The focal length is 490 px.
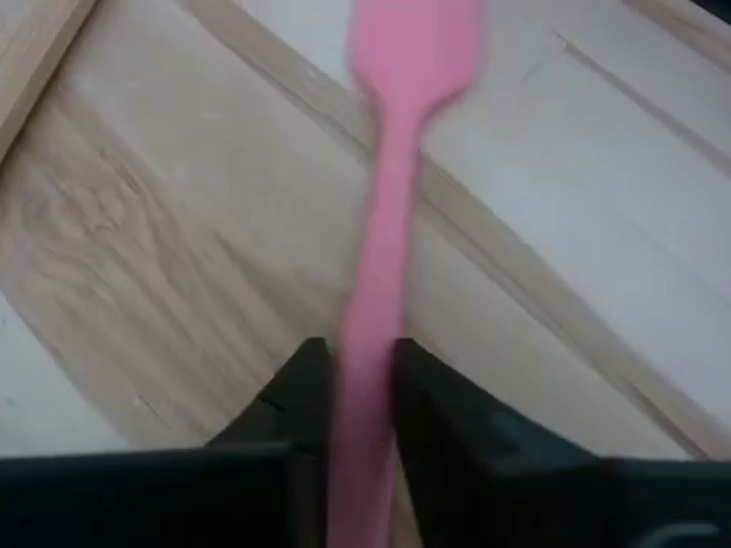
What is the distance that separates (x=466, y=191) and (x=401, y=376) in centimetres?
4.7

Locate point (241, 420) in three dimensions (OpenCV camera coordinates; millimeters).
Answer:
(-18, 21, 68)

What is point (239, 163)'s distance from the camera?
107 millimetres

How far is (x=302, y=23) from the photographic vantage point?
126mm

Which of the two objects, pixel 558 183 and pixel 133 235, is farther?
pixel 558 183

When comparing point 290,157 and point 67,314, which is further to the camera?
point 290,157

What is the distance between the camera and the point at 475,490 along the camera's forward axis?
2.46 inches

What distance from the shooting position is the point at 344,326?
0.316 feet

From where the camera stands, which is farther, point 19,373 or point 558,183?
point 558,183

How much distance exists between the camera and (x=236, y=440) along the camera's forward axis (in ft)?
0.202

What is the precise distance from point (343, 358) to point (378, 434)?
15 mm

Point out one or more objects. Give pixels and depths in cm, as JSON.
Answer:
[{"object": "pink spatula", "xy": [387, 229], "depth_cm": 10.5}]

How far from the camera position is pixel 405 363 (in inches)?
3.70

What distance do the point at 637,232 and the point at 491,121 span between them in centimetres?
4.3

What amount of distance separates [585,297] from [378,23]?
8.2 cm

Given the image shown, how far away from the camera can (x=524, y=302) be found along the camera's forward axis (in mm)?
109

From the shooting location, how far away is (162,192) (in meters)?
0.101

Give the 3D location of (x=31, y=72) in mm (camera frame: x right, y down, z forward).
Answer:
(-78, -47, 108)
